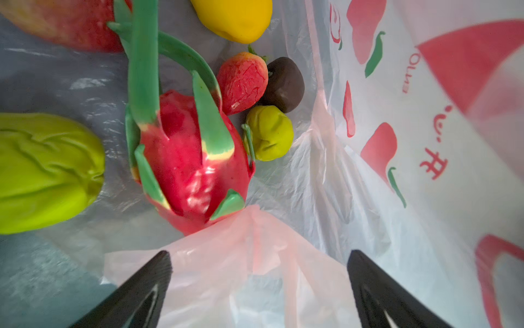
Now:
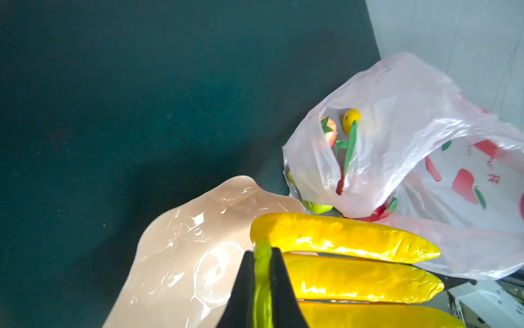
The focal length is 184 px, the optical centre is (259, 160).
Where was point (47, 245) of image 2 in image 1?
out of view
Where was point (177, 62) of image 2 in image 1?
out of view
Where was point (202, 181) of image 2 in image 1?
out of view
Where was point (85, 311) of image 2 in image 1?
out of view
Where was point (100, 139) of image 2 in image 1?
out of view
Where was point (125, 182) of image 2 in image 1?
out of view
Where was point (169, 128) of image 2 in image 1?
out of view
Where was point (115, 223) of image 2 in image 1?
out of view
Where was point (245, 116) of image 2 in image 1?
out of view
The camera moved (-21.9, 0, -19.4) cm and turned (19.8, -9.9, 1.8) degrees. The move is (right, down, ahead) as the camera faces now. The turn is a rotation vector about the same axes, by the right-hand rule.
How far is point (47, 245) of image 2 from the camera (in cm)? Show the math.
In image 1: out of view, so can't triangulate
Estimated depth ≈ 17.2 cm
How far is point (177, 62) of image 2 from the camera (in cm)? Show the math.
In image 1: out of view, so can't triangulate
Estimated depth ≈ 24.0 cm
